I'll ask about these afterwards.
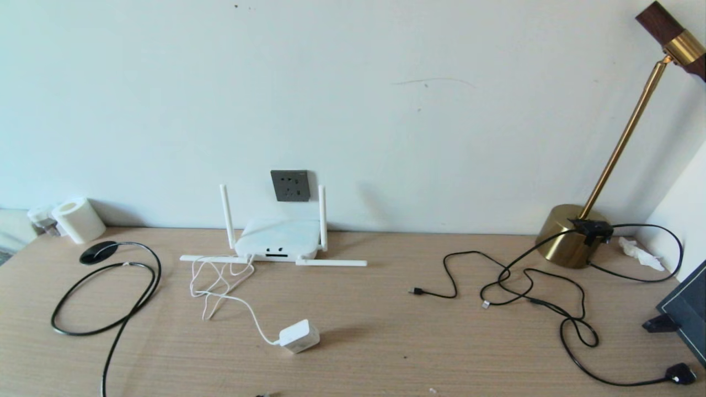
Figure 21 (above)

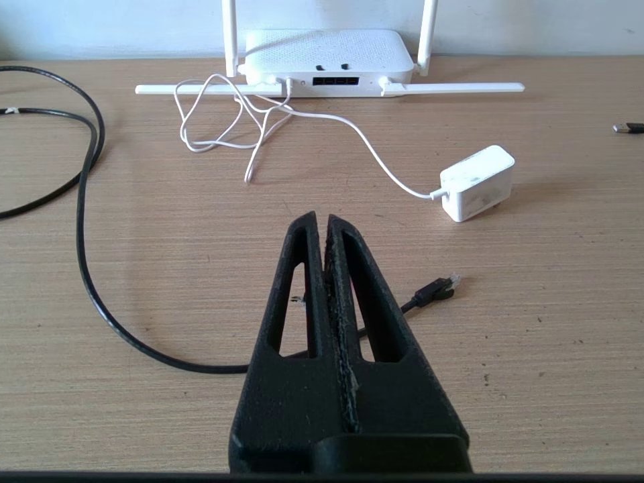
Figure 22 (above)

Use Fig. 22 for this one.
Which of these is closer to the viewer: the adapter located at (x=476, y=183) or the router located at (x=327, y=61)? The adapter
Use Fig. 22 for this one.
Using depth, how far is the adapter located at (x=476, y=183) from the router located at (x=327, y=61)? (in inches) About 10.3 in
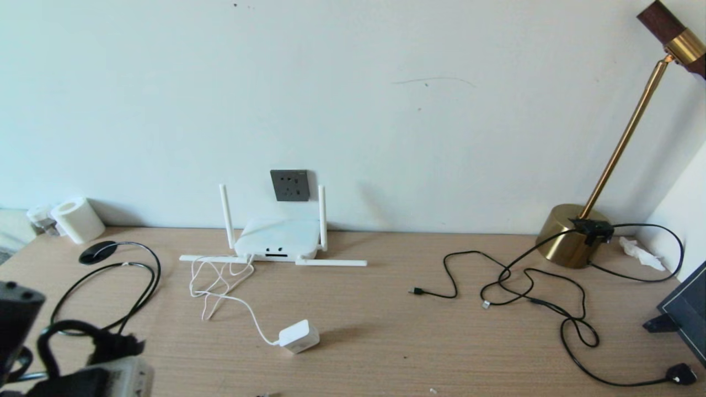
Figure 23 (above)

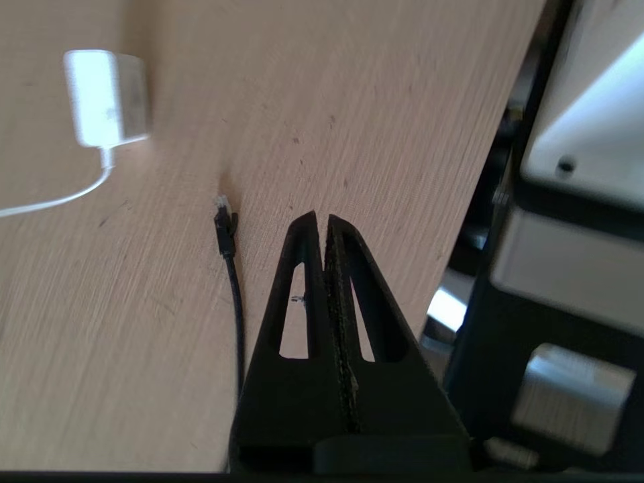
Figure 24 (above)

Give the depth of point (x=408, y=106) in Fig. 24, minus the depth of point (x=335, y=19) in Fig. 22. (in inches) -11.0 in
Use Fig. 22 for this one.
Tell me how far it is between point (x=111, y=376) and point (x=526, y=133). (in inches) About 18.7 in
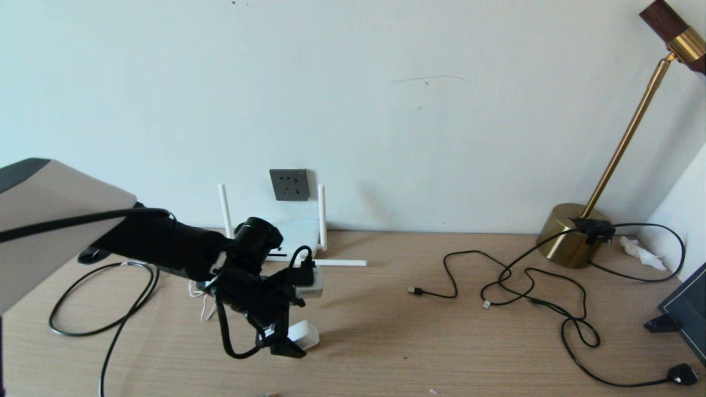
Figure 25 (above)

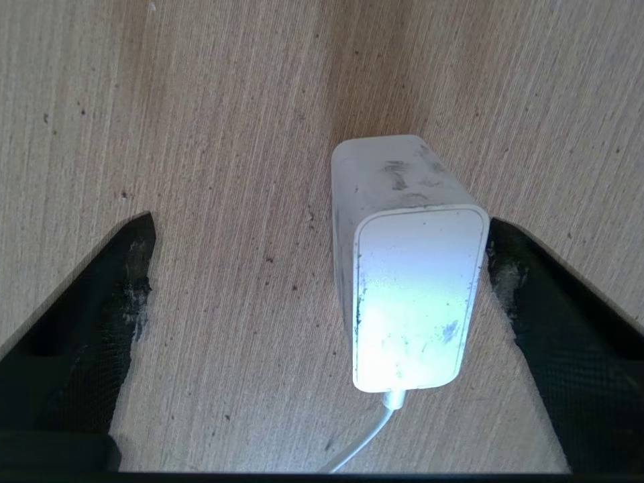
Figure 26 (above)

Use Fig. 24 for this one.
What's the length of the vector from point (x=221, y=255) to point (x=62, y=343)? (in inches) About 5.5 in
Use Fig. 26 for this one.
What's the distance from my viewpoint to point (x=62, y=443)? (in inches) About 2.1 in
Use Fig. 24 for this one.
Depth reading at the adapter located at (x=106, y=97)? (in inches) About 10.4 in
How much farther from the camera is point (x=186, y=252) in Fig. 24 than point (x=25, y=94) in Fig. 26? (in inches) 7.2 in
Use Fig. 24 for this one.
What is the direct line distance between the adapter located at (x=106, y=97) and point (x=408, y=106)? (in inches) About 7.9 in
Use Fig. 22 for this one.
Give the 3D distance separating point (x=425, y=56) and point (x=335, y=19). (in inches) About 5.4 in
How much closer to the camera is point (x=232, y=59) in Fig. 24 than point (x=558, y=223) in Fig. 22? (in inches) 3.8 in
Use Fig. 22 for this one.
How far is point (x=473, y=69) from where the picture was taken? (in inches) About 23.4 in
